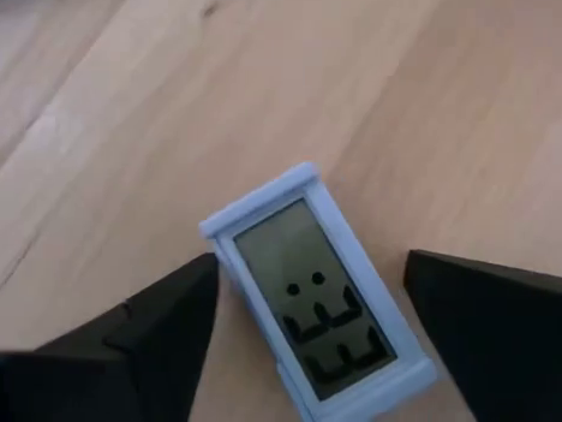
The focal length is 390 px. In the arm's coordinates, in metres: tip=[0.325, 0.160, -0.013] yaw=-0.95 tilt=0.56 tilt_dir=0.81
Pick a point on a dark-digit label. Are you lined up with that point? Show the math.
Dark-digit label: at (312, 303)
Spot straight below the gripper: (319, 272)
Gap right in the image ≈ -0.002 m
Gap up in the image ≈ -0.007 m
Image right, in the arm's axes = (cos(yaw), sin(yaw)) = (cos(-0.95), sin(-0.95)) = (0.582, -0.813)
Image up, in the arm's axes = (-sin(yaw), cos(yaw)) = (0.813, 0.582)
Move = gap right × image right + gap up × image up = -0.002 × (0.582, -0.813) + (-0.007) × (0.813, 0.582) = (-0.007, -0.002) m
New position = tip + move = (0.325, 0.160) + (-0.007, -0.002) = (0.318, 0.158) m
Length of the move = √((-0.007)² + (-0.002)²) = 0.007 m
Lined up (within 0.02 m)? 0.007 < 0.02, so yes
